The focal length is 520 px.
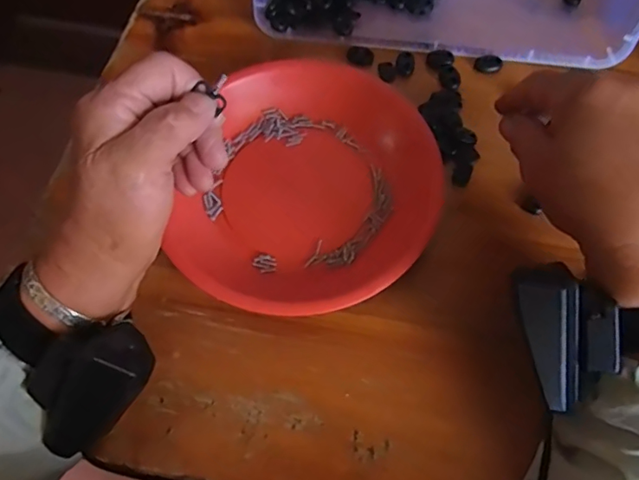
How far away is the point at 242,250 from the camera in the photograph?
0.357 m

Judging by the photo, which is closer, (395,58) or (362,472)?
(362,472)

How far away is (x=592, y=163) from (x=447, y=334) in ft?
0.436

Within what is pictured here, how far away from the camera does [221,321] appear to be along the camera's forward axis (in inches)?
13.34

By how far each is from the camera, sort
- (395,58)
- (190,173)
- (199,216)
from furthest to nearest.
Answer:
(395,58) → (199,216) → (190,173)

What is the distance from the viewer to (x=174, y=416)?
0.316 m

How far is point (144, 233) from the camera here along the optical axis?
244 millimetres

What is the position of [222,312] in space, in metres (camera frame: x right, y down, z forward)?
(-0.063, 0.047, 0.341)

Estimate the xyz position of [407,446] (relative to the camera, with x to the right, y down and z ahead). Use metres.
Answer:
(0.052, 0.121, 0.305)

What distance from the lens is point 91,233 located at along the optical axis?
0.798 ft

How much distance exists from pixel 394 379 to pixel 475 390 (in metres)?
0.049

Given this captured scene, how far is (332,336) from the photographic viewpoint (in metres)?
0.332

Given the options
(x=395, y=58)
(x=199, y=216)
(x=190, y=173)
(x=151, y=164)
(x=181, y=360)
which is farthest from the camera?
(x=395, y=58)

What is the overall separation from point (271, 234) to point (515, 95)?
0.188 metres

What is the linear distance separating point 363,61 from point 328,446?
299mm

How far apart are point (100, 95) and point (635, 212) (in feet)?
0.839

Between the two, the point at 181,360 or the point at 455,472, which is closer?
the point at 455,472

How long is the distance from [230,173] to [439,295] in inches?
6.80

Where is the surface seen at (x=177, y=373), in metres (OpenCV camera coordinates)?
(-0.089, 0.084, 0.326)

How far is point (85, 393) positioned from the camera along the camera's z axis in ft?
0.790

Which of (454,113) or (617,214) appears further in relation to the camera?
(454,113)

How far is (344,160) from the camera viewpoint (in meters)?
0.395

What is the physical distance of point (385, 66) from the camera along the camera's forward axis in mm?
425
